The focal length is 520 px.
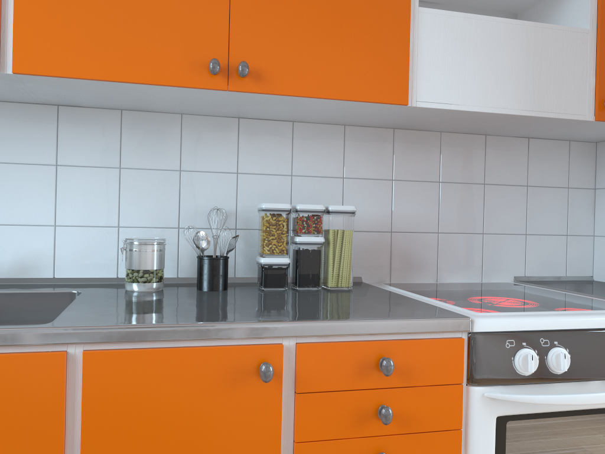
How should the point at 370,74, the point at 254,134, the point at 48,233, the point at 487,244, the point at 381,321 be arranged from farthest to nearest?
the point at 487,244
the point at 254,134
the point at 48,233
the point at 370,74
the point at 381,321

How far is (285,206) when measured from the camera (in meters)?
1.56

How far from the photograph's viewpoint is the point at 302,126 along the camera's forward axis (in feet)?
5.90

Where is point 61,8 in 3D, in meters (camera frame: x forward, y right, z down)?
(1.28, -0.55, -0.52)

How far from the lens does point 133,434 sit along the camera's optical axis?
3.37 feet

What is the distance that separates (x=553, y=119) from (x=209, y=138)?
1102 mm

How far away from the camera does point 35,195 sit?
5.25 ft

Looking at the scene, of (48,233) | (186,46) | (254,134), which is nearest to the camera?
(186,46)

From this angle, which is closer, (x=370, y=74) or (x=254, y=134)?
(x=370, y=74)

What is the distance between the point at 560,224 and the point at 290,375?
1449mm

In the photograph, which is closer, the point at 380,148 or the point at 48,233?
the point at 48,233

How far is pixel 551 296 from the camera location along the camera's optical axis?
62.7 inches

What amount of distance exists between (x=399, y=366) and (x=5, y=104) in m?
1.35

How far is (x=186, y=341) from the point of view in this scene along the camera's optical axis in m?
1.06

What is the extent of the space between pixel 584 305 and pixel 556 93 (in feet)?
2.16

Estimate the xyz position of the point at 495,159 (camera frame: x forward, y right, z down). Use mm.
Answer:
(1977, 788, -233)

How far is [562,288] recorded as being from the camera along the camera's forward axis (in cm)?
178

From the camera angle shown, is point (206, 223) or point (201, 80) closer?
point (201, 80)

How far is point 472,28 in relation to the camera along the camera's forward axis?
1.56 metres

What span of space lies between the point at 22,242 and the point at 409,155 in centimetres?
132

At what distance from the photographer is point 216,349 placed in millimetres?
1064

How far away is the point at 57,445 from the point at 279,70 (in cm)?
102

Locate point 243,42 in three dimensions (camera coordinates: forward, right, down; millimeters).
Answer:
(1384, -114, -471)
